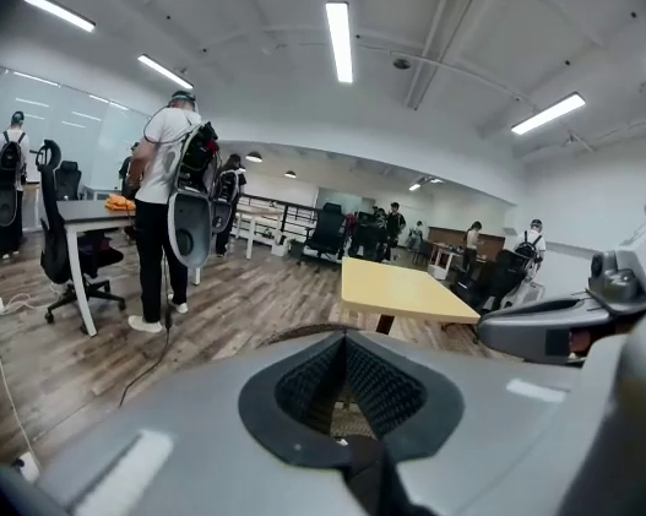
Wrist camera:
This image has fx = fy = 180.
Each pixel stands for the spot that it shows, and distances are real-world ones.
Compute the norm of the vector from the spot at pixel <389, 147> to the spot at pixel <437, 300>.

3.14 m

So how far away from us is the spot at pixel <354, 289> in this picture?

0.72 m

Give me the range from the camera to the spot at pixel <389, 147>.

2.86 m

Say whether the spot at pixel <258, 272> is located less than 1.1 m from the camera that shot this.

Nope

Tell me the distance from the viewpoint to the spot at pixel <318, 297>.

2.14 m

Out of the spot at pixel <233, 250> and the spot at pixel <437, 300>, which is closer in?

The spot at pixel <437, 300>

